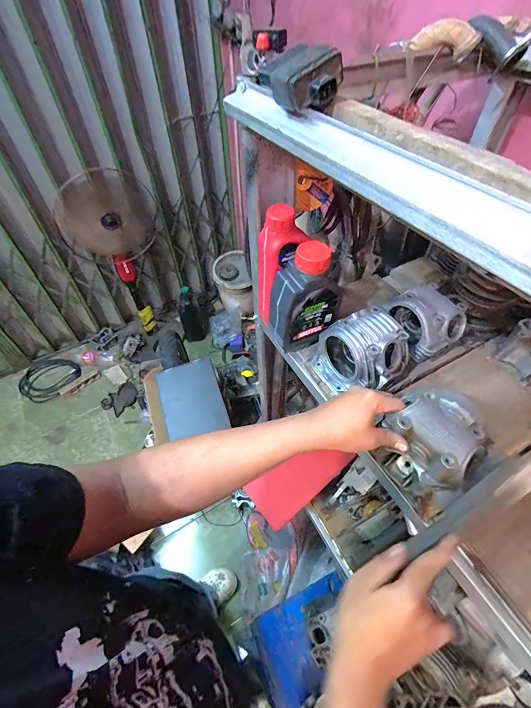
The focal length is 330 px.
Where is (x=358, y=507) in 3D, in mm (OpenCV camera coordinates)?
(264, 434, 930)

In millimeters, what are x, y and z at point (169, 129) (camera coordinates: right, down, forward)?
(-437, -1024, 1496)

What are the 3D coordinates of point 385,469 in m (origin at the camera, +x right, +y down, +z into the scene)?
(0.172, 0.164, 0.468)

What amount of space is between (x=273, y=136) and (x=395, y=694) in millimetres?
1041

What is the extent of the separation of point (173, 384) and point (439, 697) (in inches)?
44.37

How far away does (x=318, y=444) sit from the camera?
1.300ft

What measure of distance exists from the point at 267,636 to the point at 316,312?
2.690ft

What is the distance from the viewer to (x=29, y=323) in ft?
6.221

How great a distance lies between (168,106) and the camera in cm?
141.8

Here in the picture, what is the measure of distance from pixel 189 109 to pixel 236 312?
102.7cm

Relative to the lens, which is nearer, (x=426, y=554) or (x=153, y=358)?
(x=426, y=554)

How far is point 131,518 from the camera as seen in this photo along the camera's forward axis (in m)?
0.349

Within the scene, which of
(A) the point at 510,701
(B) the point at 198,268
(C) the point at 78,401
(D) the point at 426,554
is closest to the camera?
(D) the point at 426,554

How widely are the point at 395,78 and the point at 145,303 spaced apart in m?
1.814

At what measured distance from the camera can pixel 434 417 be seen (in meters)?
0.420

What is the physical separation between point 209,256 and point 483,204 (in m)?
2.052

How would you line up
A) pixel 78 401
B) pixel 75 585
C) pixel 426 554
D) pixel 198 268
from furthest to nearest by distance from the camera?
1. pixel 198 268
2. pixel 78 401
3. pixel 426 554
4. pixel 75 585

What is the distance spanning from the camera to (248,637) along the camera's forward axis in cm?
110.8

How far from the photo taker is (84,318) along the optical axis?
80.40 inches

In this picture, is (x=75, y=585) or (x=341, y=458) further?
(x=341, y=458)

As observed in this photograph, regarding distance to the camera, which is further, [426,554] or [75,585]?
[426,554]

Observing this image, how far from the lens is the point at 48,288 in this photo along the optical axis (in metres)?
1.766

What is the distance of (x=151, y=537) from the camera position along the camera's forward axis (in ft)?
4.289
